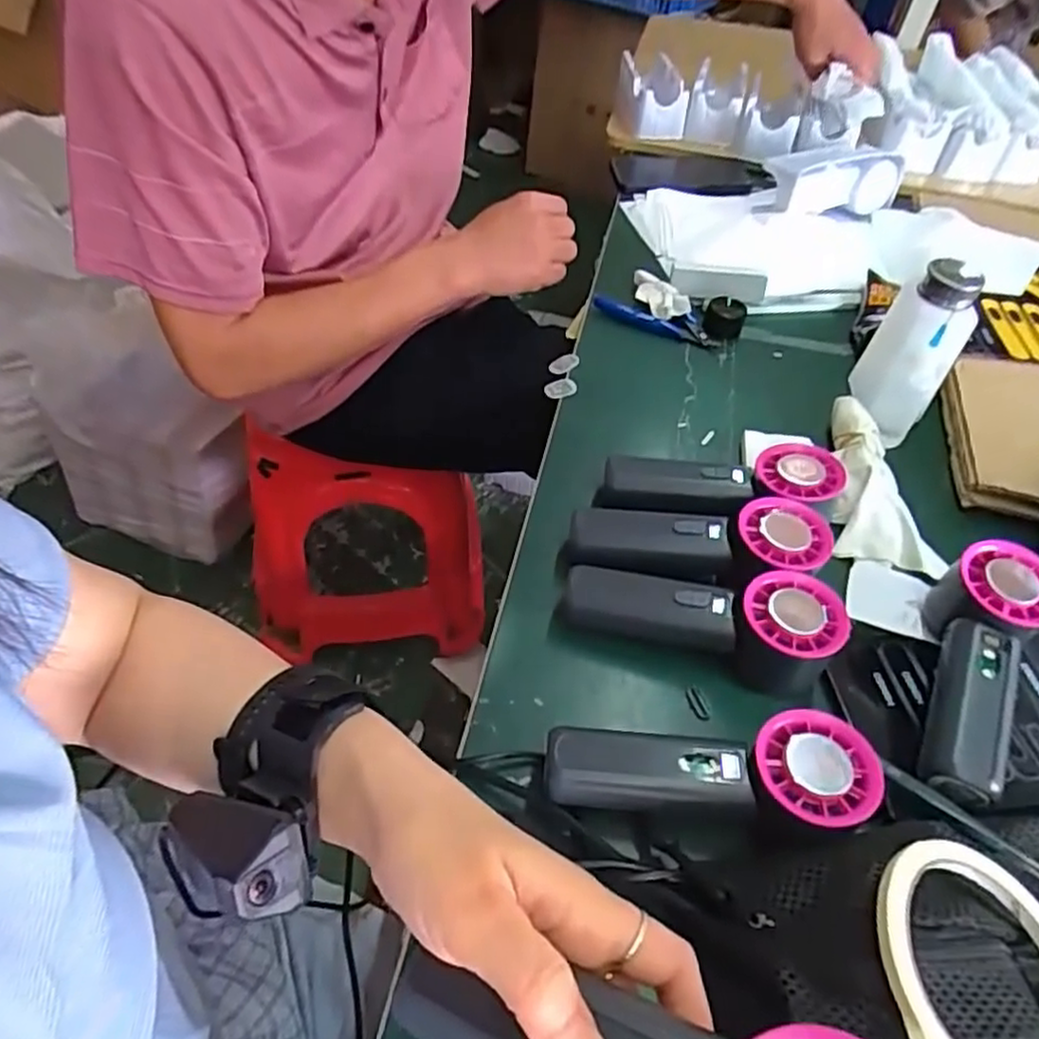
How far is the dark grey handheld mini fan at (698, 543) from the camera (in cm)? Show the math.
Opposite edges: (562, 553), (834, 537)
Physical span: about 17.5 cm
Span in the image = sqrt((834 - 562)^2 + (553 - 537)^2) = 272 px
Focal length: about 700 px
Distance from the camera = focal length * physical span / span in the image = 700 * 17.5 / 272 = 45.0 cm
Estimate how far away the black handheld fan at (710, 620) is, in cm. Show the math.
Opposite edges: (559, 617), (850, 626)
Physical span: about 17.6 cm
Span in the image = sqrt((850 - 559)^2 + (626 - 617)^2) = 291 px
Distance from the camera = focal length * physical span / span in the image = 700 * 17.6 / 291 = 42.3 cm
